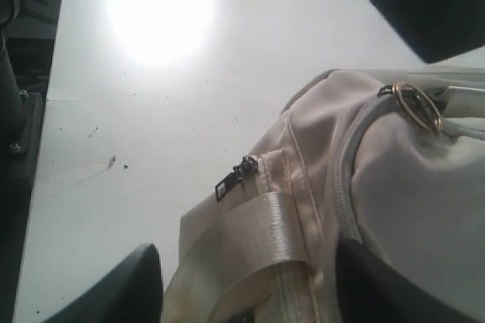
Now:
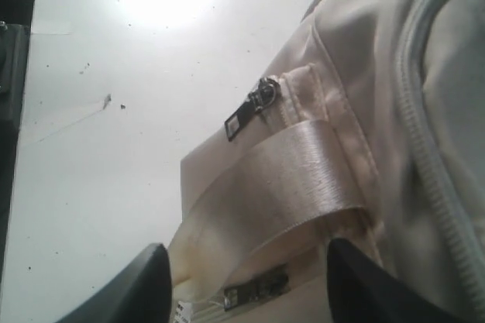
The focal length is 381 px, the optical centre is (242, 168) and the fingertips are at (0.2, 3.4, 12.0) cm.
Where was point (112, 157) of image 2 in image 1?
[115, 211]
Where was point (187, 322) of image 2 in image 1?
out of view
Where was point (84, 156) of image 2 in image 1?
[90, 210]
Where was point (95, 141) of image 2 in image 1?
[101, 197]
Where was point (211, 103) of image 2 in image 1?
[203, 164]
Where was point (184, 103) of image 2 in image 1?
[179, 164]
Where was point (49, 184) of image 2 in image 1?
[58, 235]
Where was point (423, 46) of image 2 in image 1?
[354, 152]
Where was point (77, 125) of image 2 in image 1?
[85, 183]
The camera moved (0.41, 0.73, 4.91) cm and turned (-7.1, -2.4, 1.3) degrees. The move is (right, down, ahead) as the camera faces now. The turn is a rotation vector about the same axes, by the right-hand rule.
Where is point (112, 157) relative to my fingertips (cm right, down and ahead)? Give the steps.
In image 1: (115, 211)
Lens distortion: small
Without the rotation = (115, 211) rotated by (7.1, 2.4, -1.3) degrees = (134, 166)
Shift in x = 134 - 112 = 22 px
Pixels from centre = 134 - 242 = -108 px
Depth = (focal length * move right - pixels from centre * move ahead) / shift = (381 * 0.41 - (-108) * 4.91) / 22 = (156.21 - (-530.28)) / 22 = 686.49 / 22 = 31.2 cm
Right of the camera = (x - centre x) * depth / focal length = (112 - 242) * 31.2 / 381 = -10.6 cm
Down from the camera = (y - centre y) * depth / focal length = (157 - 168) * 31.2 / 381 = -0.9 cm
From the fingertips = (right, down, depth) - fingertips = (-10.6, -0.9, 31.2) - (0.2, 3.4, 12.0) = (-10.8, -4.3, 19.2) cm
Between the fingers? no
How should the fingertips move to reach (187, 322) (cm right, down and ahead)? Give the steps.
In image 1: out of view, so can't triangulate
Depth by eye ≈ 25.3 cm
Right of the camera = (x - centre x) * depth / focal length = (187 - 242) * 25.3 / 381 = -3.7 cm
Down from the camera = (y - centre y) * depth / focal length = (322 - 168) * 25.3 / 381 = 10.2 cm
From the fingertips = (right, down, depth) - fingertips = (-3.7, 10.2, 25.3) - (0.2, 3.4, 12.0) = (-3.9, 6.8, 13.3) cm
Between the fingers? no
